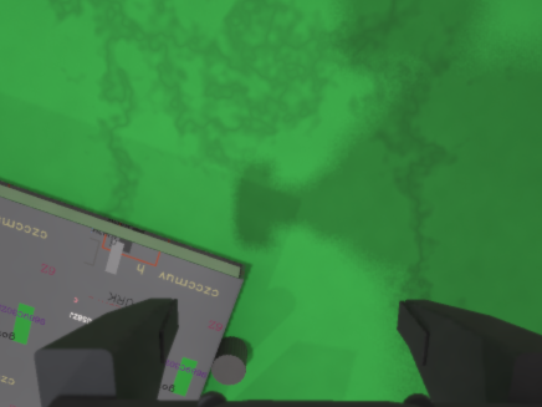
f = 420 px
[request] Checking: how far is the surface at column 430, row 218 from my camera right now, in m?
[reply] 0.230 m
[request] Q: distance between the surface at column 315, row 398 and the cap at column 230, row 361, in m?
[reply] 0.067 m
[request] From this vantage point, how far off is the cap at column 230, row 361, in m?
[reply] 0.224 m
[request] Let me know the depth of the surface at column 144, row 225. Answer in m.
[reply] 0.229 m
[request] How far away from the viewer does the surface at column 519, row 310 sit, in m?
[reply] 0.242 m
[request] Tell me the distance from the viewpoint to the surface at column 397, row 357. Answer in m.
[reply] 0.247 m
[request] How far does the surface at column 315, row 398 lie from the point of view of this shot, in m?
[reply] 0.252 m
